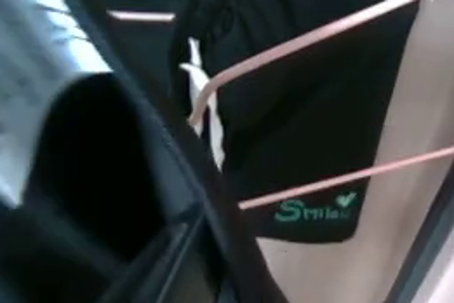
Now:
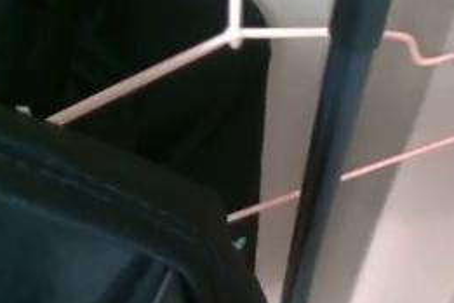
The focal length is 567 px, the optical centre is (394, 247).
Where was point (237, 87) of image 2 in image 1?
[380, 43]
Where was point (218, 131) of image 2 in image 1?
[353, 85]
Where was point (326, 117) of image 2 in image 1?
out of view
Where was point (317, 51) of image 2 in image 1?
out of view
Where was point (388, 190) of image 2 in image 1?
out of view
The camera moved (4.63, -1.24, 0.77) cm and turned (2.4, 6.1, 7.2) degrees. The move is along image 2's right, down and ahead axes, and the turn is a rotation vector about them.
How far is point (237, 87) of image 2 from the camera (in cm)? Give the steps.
In image 1: (380, 43)
Lens distortion: small
Corrected for the turn = (380, 43) rotated by (-2.4, -6.1, -7.2) degrees = (296, 75)
Shift in x = 296 - 237 = 59 px
Pixels from centre = 296 - 394 = -98 px
Depth = (focal length * move right - pixels from centre * move ahead) / shift = (567 * 4.63 - (-98) * 0.77) / 59 = (2625.21 - (-75.46)) / 59 = 2700.67 / 59 = 45.8 cm
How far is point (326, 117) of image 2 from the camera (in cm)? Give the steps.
In image 1: out of view, so can't triangulate
Depth: about 26.0 cm
